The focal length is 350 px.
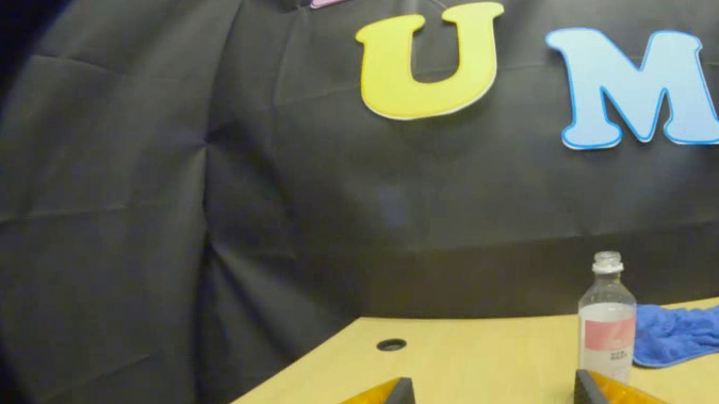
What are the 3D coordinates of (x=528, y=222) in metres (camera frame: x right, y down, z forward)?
(0.317, 0.041, 0.582)

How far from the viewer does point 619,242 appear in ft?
1.64

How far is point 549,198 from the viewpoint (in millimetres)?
565

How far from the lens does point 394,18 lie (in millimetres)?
719

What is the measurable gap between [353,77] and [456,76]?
243mm

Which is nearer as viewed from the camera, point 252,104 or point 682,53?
point 682,53

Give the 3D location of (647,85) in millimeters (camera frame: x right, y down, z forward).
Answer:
(540, -297, 467)

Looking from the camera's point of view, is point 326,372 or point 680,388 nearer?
point 680,388

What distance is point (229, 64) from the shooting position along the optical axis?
0.96 metres

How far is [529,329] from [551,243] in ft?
0.64

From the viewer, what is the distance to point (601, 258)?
27.0 cm

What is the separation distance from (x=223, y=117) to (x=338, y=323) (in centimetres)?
72.7

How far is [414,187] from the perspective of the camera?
68.5 cm

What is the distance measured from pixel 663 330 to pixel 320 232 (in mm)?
722

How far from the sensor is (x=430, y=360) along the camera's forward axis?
0.49 meters

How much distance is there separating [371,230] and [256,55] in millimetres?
692

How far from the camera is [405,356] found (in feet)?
1.74

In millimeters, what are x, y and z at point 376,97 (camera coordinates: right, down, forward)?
(24, -260, 726)

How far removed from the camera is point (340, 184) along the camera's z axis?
76.3 centimetres

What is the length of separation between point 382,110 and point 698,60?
727 mm

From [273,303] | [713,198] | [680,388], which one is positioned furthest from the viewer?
[273,303]

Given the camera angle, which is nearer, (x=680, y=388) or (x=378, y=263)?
(x=680, y=388)

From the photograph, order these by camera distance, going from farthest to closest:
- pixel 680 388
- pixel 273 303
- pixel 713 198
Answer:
1. pixel 273 303
2. pixel 713 198
3. pixel 680 388
